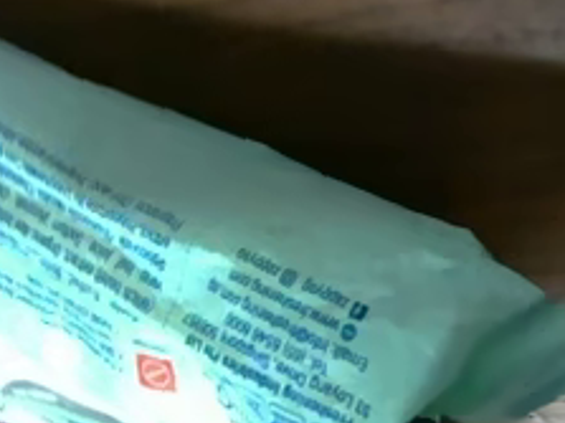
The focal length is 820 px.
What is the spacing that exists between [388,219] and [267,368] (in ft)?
0.069

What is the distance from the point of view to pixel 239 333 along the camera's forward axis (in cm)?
9.6

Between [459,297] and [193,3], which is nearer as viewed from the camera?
[459,297]

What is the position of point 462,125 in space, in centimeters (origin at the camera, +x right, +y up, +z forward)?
(2.2, 1.1, 10.0)

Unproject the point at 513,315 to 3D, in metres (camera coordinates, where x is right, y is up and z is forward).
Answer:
(0.025, -0.011, 0.087)

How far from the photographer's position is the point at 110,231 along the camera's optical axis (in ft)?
0.352

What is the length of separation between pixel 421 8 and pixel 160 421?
0.060 metres

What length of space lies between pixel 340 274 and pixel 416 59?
0.097 ft

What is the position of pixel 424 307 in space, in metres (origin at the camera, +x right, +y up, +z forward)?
(0.015, -0.010, 0.086)

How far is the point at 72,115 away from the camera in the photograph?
117mm

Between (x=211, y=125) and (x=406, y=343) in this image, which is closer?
(x=406, y=343)

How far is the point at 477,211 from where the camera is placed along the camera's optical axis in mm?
104

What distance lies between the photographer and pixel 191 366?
0.101 metres

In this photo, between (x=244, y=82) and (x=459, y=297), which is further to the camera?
(x=244, y=82)

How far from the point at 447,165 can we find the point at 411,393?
3.2 cm

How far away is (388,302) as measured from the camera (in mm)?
87

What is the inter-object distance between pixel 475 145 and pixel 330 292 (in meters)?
0.027

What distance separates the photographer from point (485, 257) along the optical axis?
89 millimetres

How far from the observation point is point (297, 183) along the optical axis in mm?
102

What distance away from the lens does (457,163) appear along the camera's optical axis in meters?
0.103
